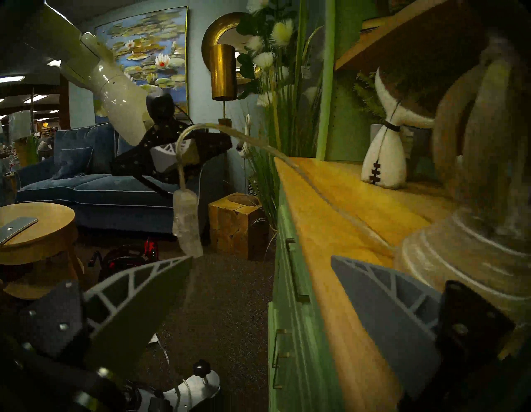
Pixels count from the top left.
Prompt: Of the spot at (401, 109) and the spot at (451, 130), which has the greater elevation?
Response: The spot at (401, 109) is higher.

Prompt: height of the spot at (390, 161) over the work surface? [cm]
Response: Its height is 5.3 centimeters.

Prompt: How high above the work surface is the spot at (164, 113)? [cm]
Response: It's 12.1 centimeters up.

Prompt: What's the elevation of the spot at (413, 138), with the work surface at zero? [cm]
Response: It's 10.1 centimeters up.

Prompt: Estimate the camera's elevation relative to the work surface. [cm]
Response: It's 10.0 centimeters up.

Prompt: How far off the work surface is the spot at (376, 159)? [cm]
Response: It's 5.3 centimeters up.

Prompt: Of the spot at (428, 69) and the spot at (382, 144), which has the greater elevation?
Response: It's the spot at (428, 69).

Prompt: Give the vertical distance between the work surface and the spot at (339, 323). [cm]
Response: Its height is 0.0 centimeters.

